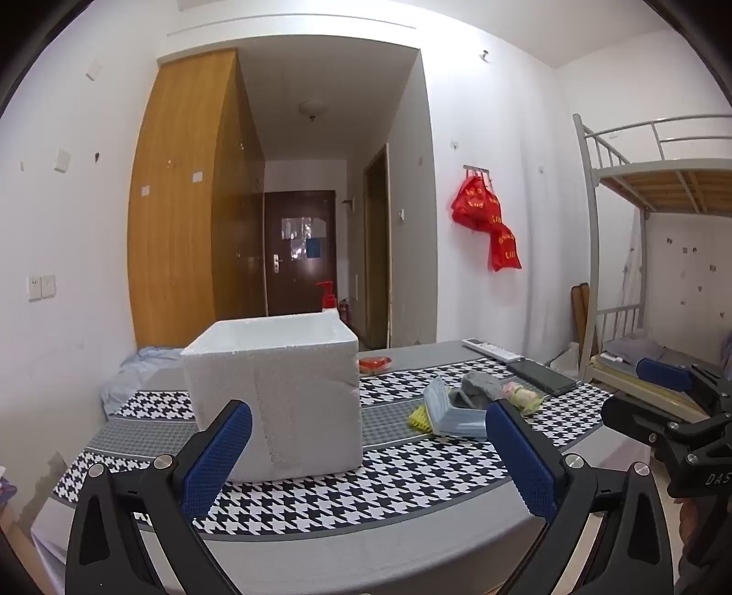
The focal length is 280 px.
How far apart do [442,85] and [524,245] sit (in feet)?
4.06

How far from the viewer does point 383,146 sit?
2.20 meters

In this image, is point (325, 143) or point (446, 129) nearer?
point (446, 129)

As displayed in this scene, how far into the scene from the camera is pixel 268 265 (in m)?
3.77

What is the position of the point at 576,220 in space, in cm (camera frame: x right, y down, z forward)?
(177.9, -83.5, 181.7)

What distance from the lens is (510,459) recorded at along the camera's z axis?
8.3cm

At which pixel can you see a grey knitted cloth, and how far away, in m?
(481,387), 0.372 m

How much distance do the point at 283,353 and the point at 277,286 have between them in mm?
3835

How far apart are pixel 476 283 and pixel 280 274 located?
9.667 feet

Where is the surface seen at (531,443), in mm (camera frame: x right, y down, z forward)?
(53, 40, 74)

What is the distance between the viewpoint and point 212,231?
1.33 meters

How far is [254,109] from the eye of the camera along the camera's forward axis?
2.01 m

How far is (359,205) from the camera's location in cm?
318.4

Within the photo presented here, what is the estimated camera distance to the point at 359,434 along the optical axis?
0.29 m

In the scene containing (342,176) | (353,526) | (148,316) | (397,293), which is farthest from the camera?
(342,176)

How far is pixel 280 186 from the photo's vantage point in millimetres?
3605

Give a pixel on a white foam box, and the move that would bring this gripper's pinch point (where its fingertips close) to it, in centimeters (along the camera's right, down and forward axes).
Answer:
[275, 394], offset (-8.9, 3.9, 12.4)

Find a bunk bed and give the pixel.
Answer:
(643, 263)

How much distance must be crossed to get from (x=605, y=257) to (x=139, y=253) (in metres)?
3.31

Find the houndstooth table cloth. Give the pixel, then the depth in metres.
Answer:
(366, 494), 0.258 metres

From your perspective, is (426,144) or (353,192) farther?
(353,192)
